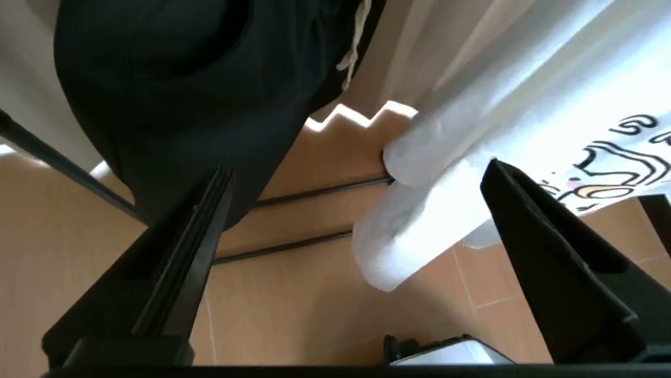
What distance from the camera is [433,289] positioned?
1.100 meters

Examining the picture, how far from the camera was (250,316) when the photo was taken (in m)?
0.997

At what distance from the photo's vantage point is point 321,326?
101.5 centimetres

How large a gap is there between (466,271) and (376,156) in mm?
495

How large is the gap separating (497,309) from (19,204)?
1.485 meters

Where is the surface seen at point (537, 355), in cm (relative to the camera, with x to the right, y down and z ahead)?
(64.8, 54.1, 105.9)

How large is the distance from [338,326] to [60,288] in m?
0.772

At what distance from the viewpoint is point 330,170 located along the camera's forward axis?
1179 millimetres

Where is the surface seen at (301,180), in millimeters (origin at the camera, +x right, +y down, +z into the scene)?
(-107, -19, 1153)

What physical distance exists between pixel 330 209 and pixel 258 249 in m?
0.268

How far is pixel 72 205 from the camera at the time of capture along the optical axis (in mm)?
981

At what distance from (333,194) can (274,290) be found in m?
0.364

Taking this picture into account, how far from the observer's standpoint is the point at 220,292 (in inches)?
39.85

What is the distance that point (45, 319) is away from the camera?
0.862 m

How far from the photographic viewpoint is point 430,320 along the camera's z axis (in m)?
1.062

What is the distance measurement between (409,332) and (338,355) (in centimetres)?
23.2

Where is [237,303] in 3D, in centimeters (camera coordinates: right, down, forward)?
(-28.5, 35.4, 100.7)

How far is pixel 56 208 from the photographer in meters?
0.970
